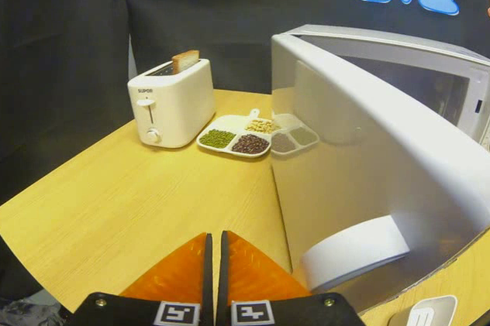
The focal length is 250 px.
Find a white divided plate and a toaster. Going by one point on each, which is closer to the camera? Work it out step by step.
White divided plate: pixel (231, 123), depth ≈ 61.0 cm
Toaster: pixel (172, 101), depth ≈ 48.1 cm
Comparison: 48.1 < 61.0
Closer: toaster
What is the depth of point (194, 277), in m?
0.09
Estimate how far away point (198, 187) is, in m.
0.42
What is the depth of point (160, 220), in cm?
34.7
